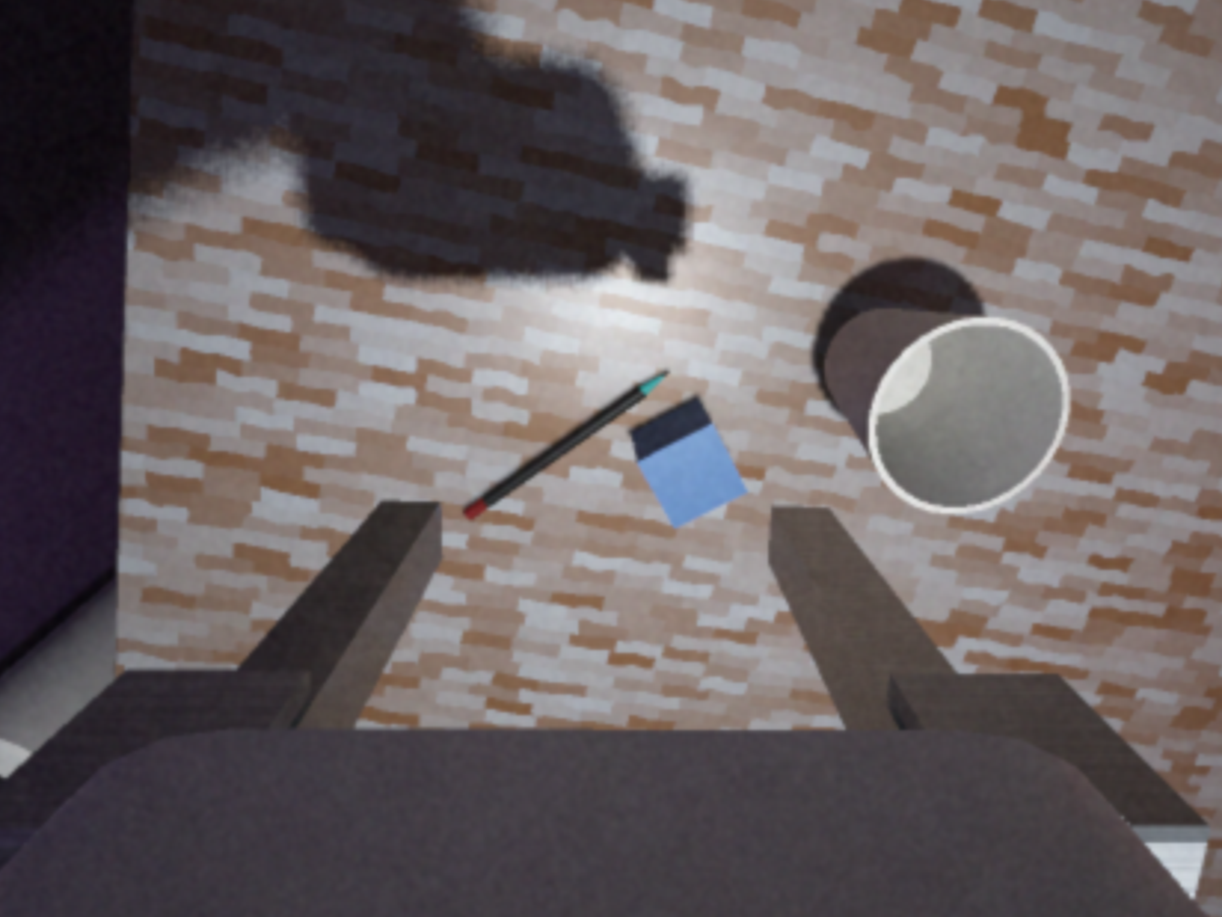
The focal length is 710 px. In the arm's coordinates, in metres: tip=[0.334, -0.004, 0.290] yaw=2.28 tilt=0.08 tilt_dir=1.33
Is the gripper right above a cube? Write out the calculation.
Cube: pixel (686, 464)
Where the gripper would land: (590, 327)
Gap right in the image ≈ 0.049 m
Gap up in the image ≈ -0.062 m
Image right, in the arm's axes = (cos(yaw), sin(yaw)) = (cos(2.28), sin(2.28)) = (-0.651, 0.759)
Image up, in the arm's axes = (-sin(yaw), cos(yaw)) = (-0.759, -0.651)
Move = gap right × image right + gap up × image up = 0.049 × (-0.651, 0.759) + (-0.062) × (-0.759, -0.651) = (0.015, 0.078) m
New position = tip + move = (0.334, -0.004) + (0.015, 0.078) = (0.349, 0.074) m
Distance to move = √(0.015² + 0.078²) = 0.079 m
Lined up (within 0.02 m)? 0.079 ≥ 0.02, so no
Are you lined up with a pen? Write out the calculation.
Pen: pixel (562, 446)
Where the gripper would land: (590, 327)
Gap right in the image ≈ -0.016 m
Gap up in the image ≈ -0.066 m
Image right, in the arm's axes = (cos(yaw), sin(yaw)) = (cos(2.28), sin(2.28)) = (-0.651, 0.759)
Image up, in the arm's axes = (-sin(yaw), cos(yaw)) = (-0.759, -0.651)
Move = gap right × image right + gap up × image up = -0.016 × (-0.651, 0.759) + (-0.066) × (-0.759, -0.651) = (0.061, 0.031) m
New position = tip + move = (0.334, -0.004) + (0.061, 0.031) = (0.395, 0.027) m
Distance to move = √(0.061² + 0.031²) = 0.068 m
Lined up (within 0.02 m)? 0.068 ≥ 0.02, so no
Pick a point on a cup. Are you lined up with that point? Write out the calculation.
Cup: pixel (950, 405)
Where the gripper would land: (590, 327)
Gap right in the image ≈ 0.193 m
Gap up in the image ≈ -0.034 m
Image right, in the arm's axes = (cos(yaw), sin(yaw)) = (cos(2.28), sin(2.28)) = (-0.651, 0.759)
Image up, in the arm's axes = (-sin(yaw), cos(yaw)) = (-0.759, -0.651)
Move = gap right × image right + gap up × image up = 0.193 × (-0.651, 0.759) + (-0.034) × (-0.759, -0.651) = (-0.100, 0.169) m
New position = tip + move = (0.334, -0.004) + (-0.100, 0.169) = (0.234, 0.165) m
Distance to move = √((-0.100)² + 0.169²) = 0.196 m
Lined up (within 0.02 m)? 0.196 ≥ 0.02, so no
